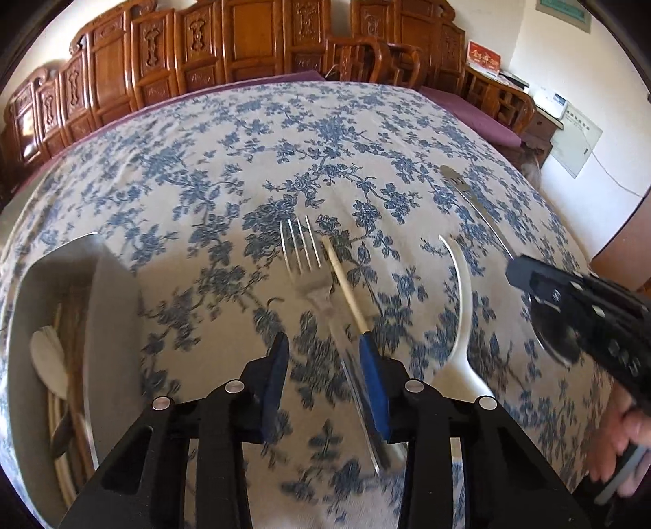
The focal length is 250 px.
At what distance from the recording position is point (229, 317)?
0.492 feet

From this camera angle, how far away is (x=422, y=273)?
179 mm

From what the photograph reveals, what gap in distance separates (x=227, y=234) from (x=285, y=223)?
0.048 meters

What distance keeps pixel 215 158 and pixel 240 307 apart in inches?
7.61

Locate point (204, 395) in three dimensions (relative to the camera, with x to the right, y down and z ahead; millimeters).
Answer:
(-71, 69, 122)

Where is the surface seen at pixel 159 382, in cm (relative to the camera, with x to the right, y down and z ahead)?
(-10.4, 6.6, 12.1)

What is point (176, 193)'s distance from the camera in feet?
0.690

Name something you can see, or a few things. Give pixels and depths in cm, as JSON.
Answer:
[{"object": "fork", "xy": [309, 276], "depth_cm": 17.0}]

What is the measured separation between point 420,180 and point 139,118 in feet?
1.894

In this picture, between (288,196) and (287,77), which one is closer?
(288,196)

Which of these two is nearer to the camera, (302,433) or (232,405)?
(232,405)

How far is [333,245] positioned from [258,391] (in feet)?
0.423

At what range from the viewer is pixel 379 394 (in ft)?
0.263

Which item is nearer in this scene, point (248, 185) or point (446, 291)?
point (446, 291)

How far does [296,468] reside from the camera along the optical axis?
106 mm

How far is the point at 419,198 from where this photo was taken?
0.227 metres

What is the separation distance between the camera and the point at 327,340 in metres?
0.148

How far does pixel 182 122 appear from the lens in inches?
12.30
